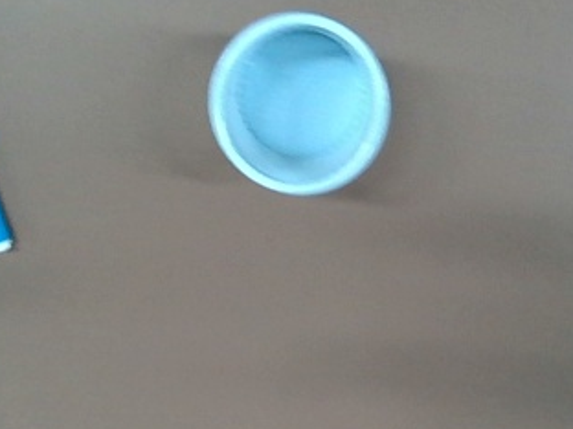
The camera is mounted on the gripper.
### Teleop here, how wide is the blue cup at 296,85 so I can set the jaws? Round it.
0.09m.

